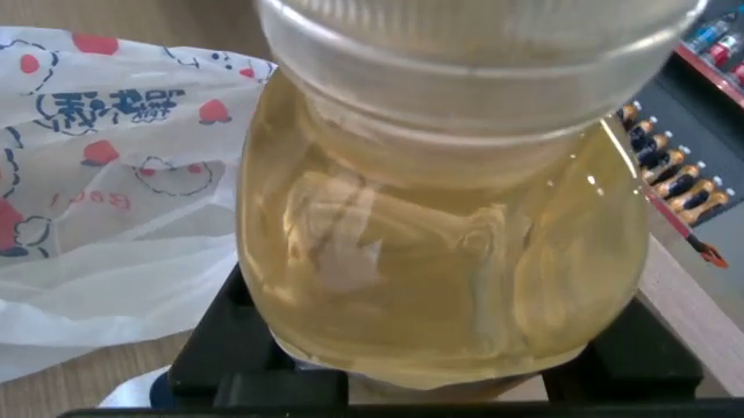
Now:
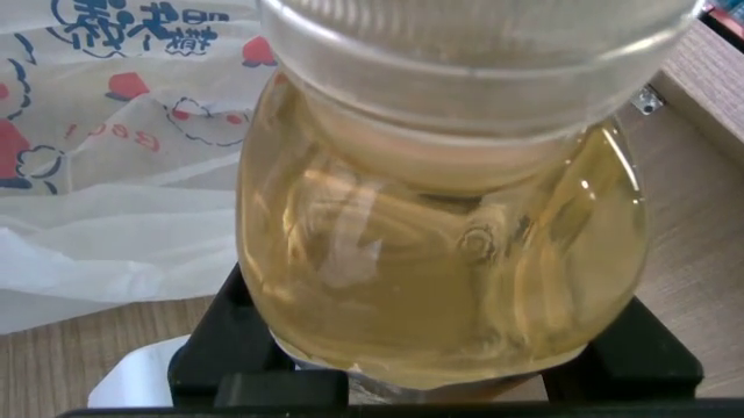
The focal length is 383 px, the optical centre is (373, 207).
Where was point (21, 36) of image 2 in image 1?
[11, 128]
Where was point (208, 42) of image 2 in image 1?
[168, 109]
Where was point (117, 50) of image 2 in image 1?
[91, 128]
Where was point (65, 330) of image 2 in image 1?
[66, 368]
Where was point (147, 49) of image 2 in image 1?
[115, 123]
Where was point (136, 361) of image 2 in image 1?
[125, 390]
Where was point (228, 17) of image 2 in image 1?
[184, 92]
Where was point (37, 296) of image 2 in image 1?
[47, 347]
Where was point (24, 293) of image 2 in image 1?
[38, 346]
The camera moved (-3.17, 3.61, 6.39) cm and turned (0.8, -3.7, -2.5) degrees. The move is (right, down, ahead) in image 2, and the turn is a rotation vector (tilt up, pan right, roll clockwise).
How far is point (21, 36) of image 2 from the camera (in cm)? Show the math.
In image 1: (11, 128)
Lens distortion: small
Without the rotation = (11, 128) rotated by (-0.8, 3.7, 2.5) degrees = (60, 123)
Disparity in y = 123 - 36 = 87 px
Pixels from centre = 123 - 207 = -84 px
Depth = (focal length × move down - pixels from centre × move ahead) / disparity = (383 × 3.61 - (-84) × 6.39) / 87 = (1382.63 - (-536.76)) / 87 = 1919.39 / 87 = 22.1 cm
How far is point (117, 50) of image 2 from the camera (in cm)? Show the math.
In image 1: (91, 128)
Lens distortion: small
Without the rotation = (91, 128) rotated by (-0.8, 3.7, 2.5) degrees = (132, 126)
Disparity in y = 126 - 50 = 76 px
Pixels from centre = 126 - 207 = -81 px
Depth = (focal length × move down - pixels from centre × move ahead) / disparity = (383 × 3.61 - (-81) × 6.39) / 76 = (1382.63 - (-517.59)) / 76 = 1900.22 / 76 = 25.0 cm
